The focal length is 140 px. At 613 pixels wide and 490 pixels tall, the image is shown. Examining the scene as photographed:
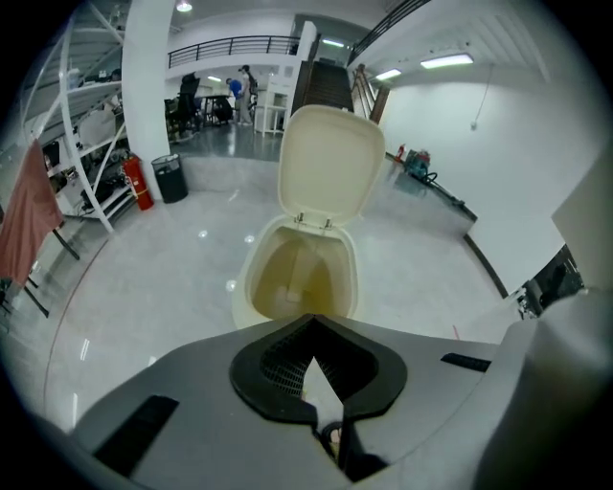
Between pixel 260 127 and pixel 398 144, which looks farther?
pixel 398 144

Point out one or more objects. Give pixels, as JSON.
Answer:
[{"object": "open bin", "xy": [295, 280]}]

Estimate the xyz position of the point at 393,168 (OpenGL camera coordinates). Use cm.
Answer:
(128.5, 116.1, -189.2)

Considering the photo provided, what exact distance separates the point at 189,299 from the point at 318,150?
703mm

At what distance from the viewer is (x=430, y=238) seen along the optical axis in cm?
122.7

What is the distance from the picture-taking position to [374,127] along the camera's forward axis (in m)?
0.196

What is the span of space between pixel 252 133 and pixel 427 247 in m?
2.645

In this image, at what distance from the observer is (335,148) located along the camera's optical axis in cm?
24.1

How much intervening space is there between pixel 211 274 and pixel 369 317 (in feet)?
2.465

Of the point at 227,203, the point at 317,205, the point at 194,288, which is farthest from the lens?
the point at 227,203

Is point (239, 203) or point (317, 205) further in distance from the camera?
point (239, 203)

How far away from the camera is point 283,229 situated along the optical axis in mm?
337

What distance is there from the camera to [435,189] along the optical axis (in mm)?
1843

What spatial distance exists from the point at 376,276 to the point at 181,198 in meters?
1.515

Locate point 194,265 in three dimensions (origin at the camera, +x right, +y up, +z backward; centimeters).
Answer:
(-55.4, -10.3, -59.4)

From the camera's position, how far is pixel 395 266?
0.851 meters

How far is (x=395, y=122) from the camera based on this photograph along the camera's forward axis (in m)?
2.891

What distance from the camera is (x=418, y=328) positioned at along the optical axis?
1.883 ft
